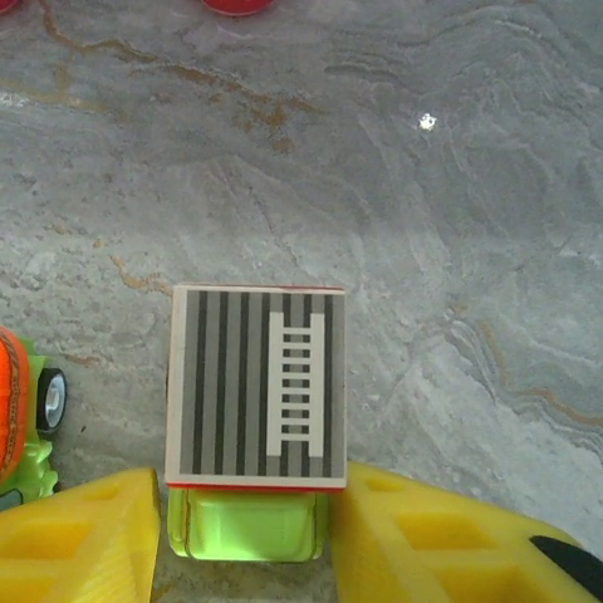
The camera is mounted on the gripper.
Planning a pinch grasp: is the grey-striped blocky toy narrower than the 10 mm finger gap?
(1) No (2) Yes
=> 1
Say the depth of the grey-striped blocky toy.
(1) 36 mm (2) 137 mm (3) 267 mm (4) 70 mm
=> 4
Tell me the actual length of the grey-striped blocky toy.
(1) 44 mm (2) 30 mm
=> 1
